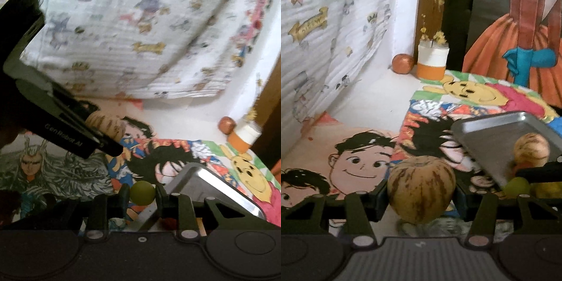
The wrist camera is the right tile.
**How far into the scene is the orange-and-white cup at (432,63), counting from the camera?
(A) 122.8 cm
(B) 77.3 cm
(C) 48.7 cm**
C

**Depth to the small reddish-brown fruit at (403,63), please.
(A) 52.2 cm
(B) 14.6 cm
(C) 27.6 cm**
A

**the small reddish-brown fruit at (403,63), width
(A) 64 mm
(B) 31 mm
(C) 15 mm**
A

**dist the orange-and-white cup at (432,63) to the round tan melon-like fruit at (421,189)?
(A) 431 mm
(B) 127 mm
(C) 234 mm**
A

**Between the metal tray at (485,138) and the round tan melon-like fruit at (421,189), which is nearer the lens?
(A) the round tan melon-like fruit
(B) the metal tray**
A

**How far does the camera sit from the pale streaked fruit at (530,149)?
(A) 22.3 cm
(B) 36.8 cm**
A

